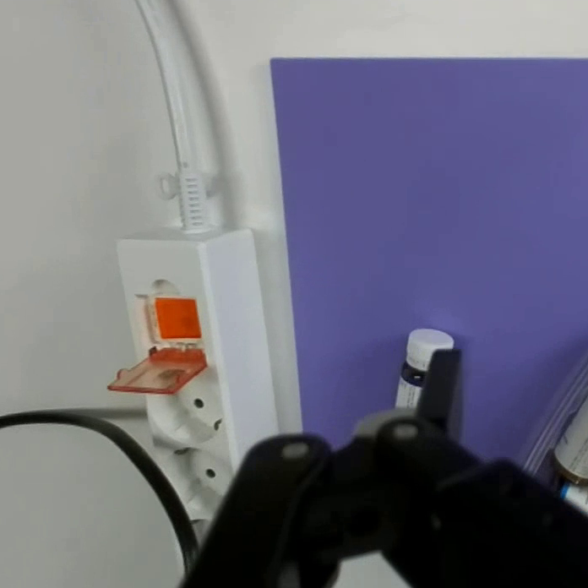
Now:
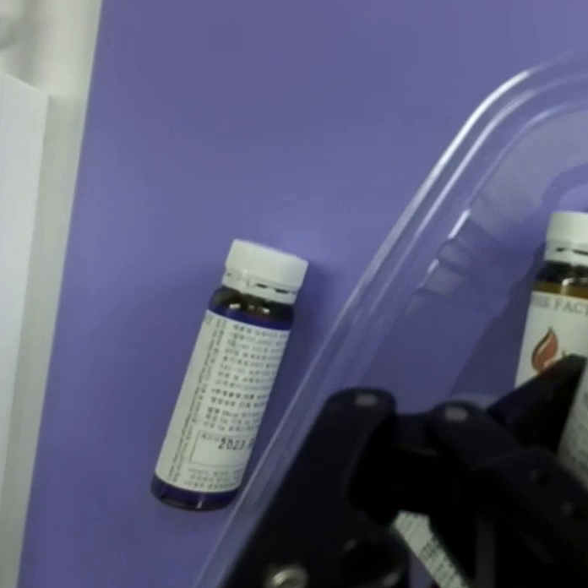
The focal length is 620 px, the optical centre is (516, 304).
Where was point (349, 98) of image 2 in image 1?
[459, 227]
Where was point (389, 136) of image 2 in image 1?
[490, 252]
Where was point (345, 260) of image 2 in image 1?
[471, 330]
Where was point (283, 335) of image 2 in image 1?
hidden
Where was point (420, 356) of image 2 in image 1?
[526, 384]
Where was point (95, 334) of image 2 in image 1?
[320, 379]
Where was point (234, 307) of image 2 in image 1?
[418, 379]
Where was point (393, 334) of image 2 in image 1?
[507, 372]
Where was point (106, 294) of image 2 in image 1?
[322, 355]
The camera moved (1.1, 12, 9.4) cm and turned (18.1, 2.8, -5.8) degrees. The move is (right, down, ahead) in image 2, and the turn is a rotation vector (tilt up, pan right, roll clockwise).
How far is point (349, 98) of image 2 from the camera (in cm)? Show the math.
Same point in image 1: (459, 227)
Lens distortion: small
Without the rotation = (459, 227) rotated by (-18.1, -2.8, 5.8) degrees = (426, 417)
Shift in y = 417 - 98 = 319 px
Pixels from centre = 417 - 304 = 113 px
Depth = (focal length * move down - pixels from centre * move ahead) / shift = (620 * 12 - 113 * 9.4) / 319 = (7440 - 1062.2) / 319 = 6377.8 / 319 = 20.0 cm
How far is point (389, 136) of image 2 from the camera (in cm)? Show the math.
Same point in image 1: (490, 252)
Lens distortion: small
Without the rotation = (490, 252) rotated by (-18.1, -2.8, 5.8) degrees = (454, 446)
Shift in y = 446 - 136 = 310 px
Pixels from centre = 446 - 304 = 142 px
Depth = (focal length * move down - pixels from centre * move ahead) / shift = (620 * 12 - 142 * 9.4) / 310 = (7440 - 1334.8) / 310 = 6105.2 / 310 = 19.7 cm
